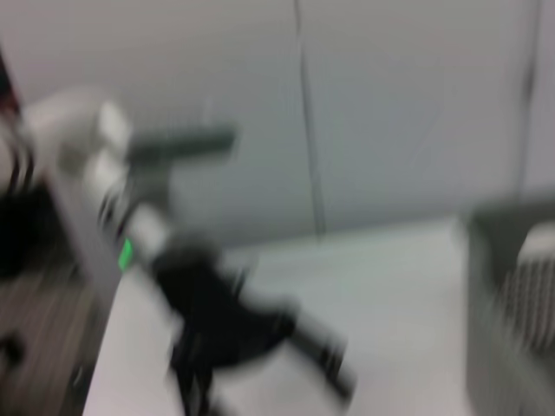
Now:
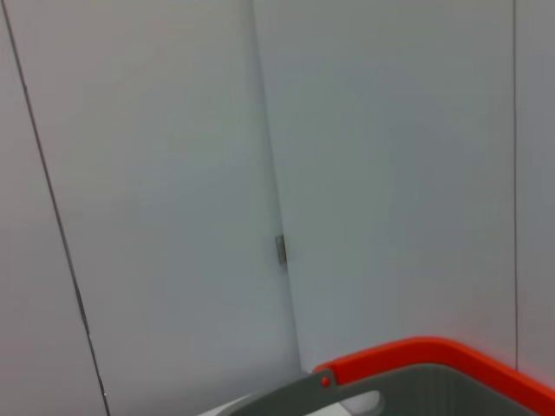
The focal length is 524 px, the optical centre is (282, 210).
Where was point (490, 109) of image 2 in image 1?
out of view
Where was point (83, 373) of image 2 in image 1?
[295, 188]
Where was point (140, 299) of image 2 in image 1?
[356, 125]
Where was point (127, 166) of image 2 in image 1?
out of view
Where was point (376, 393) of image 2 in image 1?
out of view
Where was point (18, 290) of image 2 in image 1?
[250, 98]
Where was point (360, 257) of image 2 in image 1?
out of view
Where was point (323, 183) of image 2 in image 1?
out of view
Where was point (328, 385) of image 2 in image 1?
out of view
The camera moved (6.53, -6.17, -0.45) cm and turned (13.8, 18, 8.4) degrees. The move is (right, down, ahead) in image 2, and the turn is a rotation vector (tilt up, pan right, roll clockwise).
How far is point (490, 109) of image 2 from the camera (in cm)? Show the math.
Match in image 1: out of view, so can't triangulate
Depth ≈ 43.4 cm
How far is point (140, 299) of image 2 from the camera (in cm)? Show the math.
Match in image 1: (356, 125)
Lens distortion: small
Corrected for the turn = (356, 125) rotated by (-13.8, -18, -8.4) degrees = (186, 255)
Shift in x = 186 - 140 = 46 px
Pixels from centre = 186 - 282 = -96 px
Depth = (focal length · move right - pixels from centre · move ahead) / shift = (524 · 6.53 - (-96) · (-0.45)) / 46 = (3421.72 - 43.2) / 46 = 3378.52 / 46 = 73.4 cm
